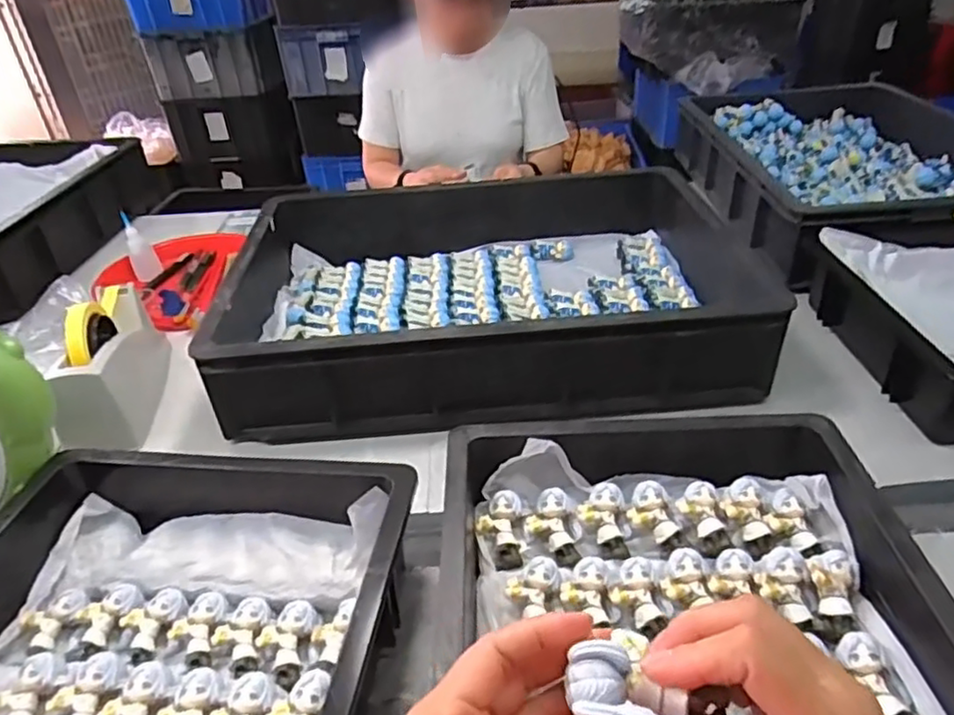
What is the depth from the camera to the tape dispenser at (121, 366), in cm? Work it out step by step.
Edge pixels: (121, 286), (121, 450)
Physical span across the view ~ 18.5 cm
Span in the image = 450 - 286 = 164 px
Focal length ~ 640 px
Distance from the camera = focal length * physical span / span in the image = 640 * 18.5 / 164 = 72.2 cm
